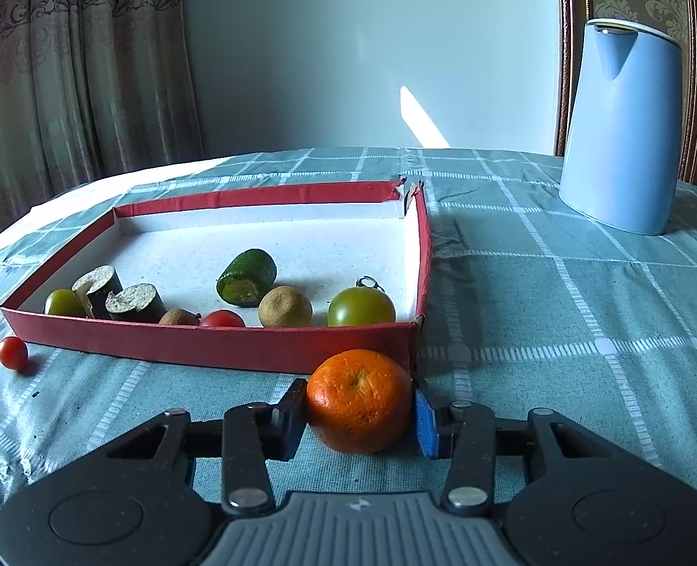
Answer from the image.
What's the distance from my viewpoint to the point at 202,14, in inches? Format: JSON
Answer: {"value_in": 38.7}
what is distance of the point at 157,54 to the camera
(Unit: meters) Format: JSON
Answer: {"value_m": 0.977}
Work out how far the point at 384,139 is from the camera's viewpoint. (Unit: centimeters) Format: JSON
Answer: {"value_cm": 103.1}
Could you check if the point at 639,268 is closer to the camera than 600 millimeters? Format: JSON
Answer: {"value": true}
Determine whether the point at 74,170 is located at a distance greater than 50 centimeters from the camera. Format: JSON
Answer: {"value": true}
